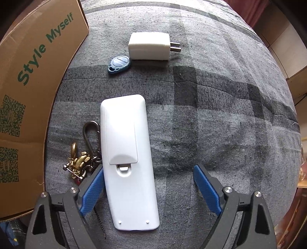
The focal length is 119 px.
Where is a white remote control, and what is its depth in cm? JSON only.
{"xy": [128, 163], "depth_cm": 9.2}
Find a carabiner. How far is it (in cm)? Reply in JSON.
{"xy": [85, 135], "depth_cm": 10.9}
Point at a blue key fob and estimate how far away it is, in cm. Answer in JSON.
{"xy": [119, 64], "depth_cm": 12.1}
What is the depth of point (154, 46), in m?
0.111
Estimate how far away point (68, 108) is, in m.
0.112
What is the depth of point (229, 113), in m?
0.115
